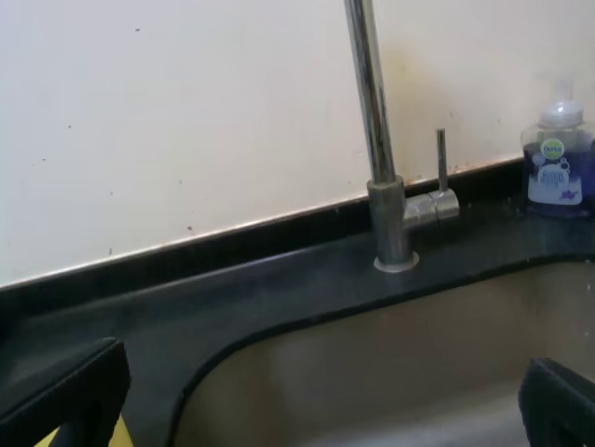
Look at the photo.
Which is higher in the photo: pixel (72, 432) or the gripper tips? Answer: the gripper tips
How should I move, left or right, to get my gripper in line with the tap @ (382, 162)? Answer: right
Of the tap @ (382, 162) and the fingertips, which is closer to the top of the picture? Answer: the tap @ (382, 162)
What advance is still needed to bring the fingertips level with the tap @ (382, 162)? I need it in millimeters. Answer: approximately 323 millimeters
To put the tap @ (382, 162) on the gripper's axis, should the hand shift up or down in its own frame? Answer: down
